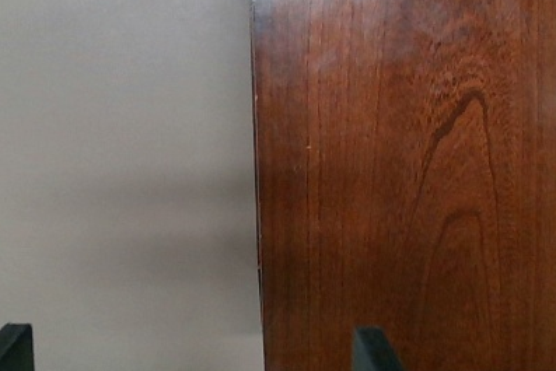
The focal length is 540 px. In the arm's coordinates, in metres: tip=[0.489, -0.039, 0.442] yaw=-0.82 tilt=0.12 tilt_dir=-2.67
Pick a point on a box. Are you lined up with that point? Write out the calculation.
Box: at (426, 144)
Where the gripper would land: (231, 110)
Offset right in the image ~ 0.147 m
Offset up in the image ~ 0.005 m (as if seen from straight overhead; perspective puts the point's pixel below the landing spot)
Image right, in the arm's axes = (cos(yaw), sin(yaw)) = (cos(-0.82), sin(-0.82)) = (0.682, -0.731)
Image up, in the arm's axes = (-sin(yaw), cos(yaw)) = (0.731, 0.682)
Move = offset right * image right + offset up * image up = 0.147 * (0.682, -0.731) + 0.005 * (0.731, 0.682) = (0.104, -0.104) m
Goal = tip + move = (0.489, -0.039) + (0.104, -0.104) = (0.593, -0.143) m
Length of the move = sqrt(0.104**2 + (-0.104)**2) = 0.147 m
Lined up (within 0.02 m)? 0.147 >= 0.02, so no
